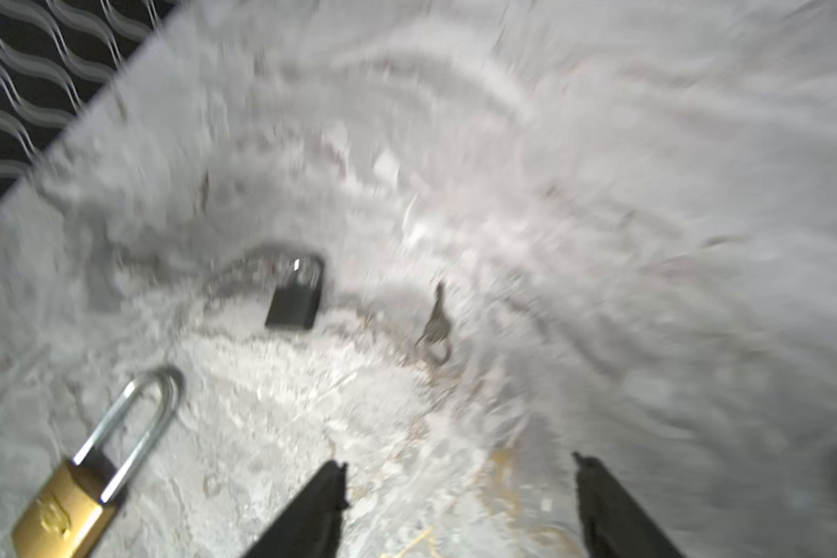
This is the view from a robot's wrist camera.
Q1. Placing cropped thumbnails of the silver shackle and the small black padlock at (x=298, y=295) side by side in their original left-to-right order, which would be at the left end, the silver shackle or the small black padlock at (x=298, y=295)?
A1. the silver shackle

Q2. If the silver shackle had to be moved to sit on the centre marker, should it go left or right?
A2. right

Q3. Suppose the small black padlock at (x=298, y=295) and the brass padlock at (x=65, y=520) swapped spots. In the image, which side of the brass padlock at (x=65, y=520) would the small black padlock at (x=298, y=295) then be on: left or right?
A3. left

